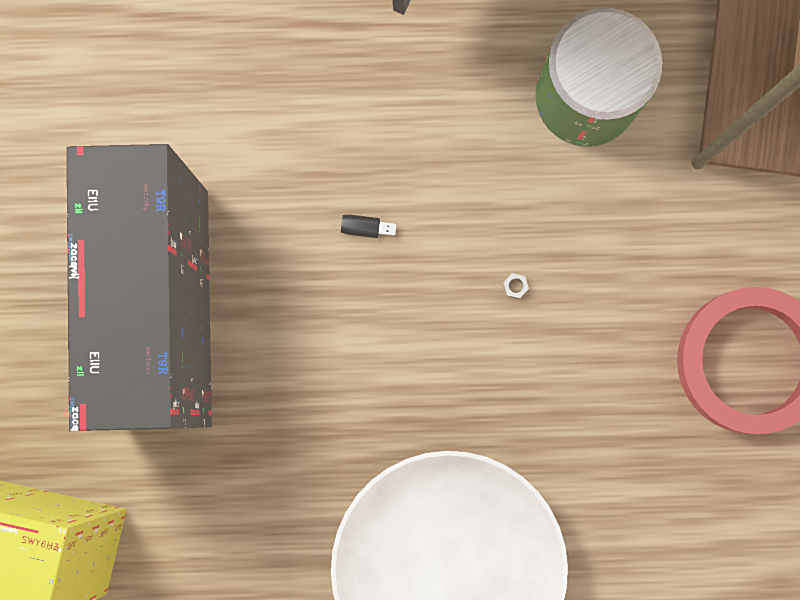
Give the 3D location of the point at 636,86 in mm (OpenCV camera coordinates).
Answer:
(153, -139, 1011)

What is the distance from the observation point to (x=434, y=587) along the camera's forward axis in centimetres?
109.1

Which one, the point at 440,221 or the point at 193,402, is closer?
the point at 193,402

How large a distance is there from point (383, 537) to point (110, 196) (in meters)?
0.325

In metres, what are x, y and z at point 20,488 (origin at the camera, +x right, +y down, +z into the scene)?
(-0.262, 0.130, 1.075)

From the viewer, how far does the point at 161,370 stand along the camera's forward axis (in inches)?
35.93

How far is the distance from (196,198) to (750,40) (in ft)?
1.346

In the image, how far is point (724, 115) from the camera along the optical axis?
3.642 feet

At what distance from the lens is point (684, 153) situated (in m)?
1.119

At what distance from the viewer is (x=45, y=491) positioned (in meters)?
1.094

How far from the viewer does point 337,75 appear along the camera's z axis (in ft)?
3.685

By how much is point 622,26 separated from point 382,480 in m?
0.343

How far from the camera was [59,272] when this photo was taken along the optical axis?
1.112m

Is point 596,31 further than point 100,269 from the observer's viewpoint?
Yes

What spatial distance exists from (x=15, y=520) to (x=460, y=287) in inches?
14.34

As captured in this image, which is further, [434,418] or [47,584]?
[434,418]

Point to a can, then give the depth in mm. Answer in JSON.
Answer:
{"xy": [598, 76], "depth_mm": 1012}

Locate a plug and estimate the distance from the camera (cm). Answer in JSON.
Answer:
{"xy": [366, 226], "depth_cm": 110.4}

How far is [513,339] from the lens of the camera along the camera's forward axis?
1109mm
